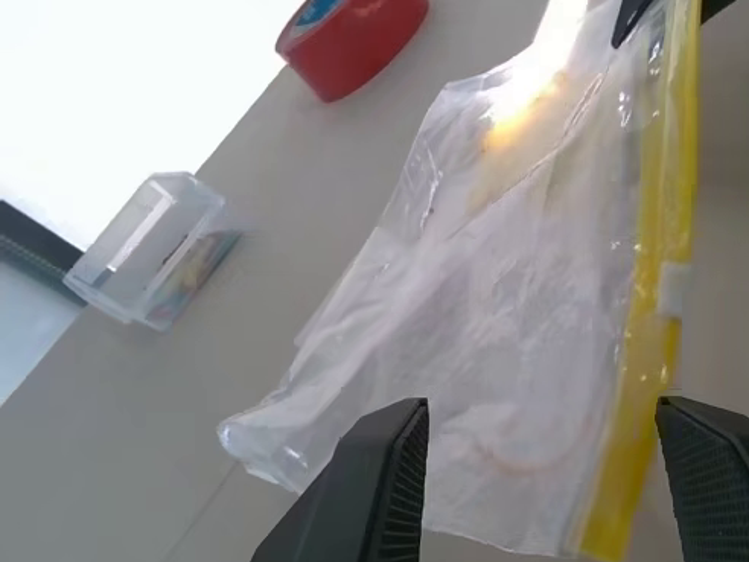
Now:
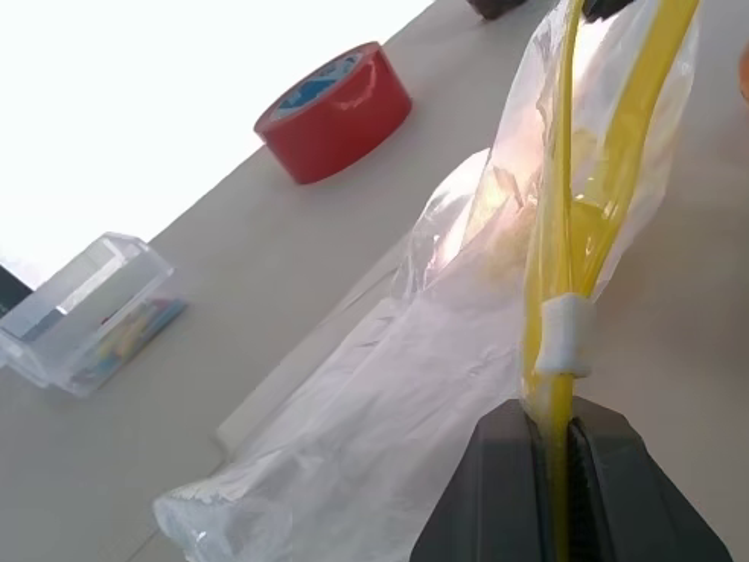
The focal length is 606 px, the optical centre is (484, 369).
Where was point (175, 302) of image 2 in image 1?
[230, 232]
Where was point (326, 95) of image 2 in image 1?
[343, 4]
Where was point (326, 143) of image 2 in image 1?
[349, 56]
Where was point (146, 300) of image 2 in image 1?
[202, 235]
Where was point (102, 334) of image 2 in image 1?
[167, 271]
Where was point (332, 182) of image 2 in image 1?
[359, 95]
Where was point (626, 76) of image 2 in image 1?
out of view
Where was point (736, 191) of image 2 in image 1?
out of view
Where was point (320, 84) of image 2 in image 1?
out of view
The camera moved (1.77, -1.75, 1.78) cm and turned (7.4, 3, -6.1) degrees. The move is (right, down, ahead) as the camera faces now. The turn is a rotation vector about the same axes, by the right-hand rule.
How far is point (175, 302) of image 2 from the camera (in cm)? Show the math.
Same point in image 1: (230, 232)
Lens distortion: small
Without the rotation = (230, 232) rotated by (-7.4, -3, 6.1) degrees = (210, 282)
Disparity in x = 210 − 175 = 35 px
Pixels from centre = 210 − 484 = -274 px
Depth = (focal length × move right − pixels from centre × move ahead) / disparity = (606 × 1.77 − (-274) × 1.78) / 35 = (1072.62 − (-487.72)) / 35 = 1560.34 / 35 = 44.6 cm
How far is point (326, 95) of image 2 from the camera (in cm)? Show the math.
Same point in image 1: (343, 4)
Lens distortion: small
Without the rotation = (343, 4) rotated by (-7.4, -3, 6.1) degrees = (353, 86)
Disparity in x = 353 − 326 = 27 px
Pixels from centre = 353 − 484 = -131 px
Depth = (focal length × move right − pixels from centre × move ahead) / disparity = (606 × 1.77 − (-131) × 1.78) / 27 = (1072.62 − (-233.18)) / 27 = 1305.8 / 27 = 48.4 cm
